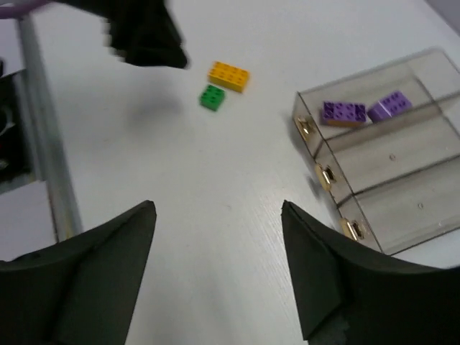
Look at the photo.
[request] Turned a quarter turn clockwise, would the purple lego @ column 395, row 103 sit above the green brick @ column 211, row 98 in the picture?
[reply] No
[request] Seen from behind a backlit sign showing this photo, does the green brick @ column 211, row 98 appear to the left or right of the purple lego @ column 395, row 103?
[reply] Right
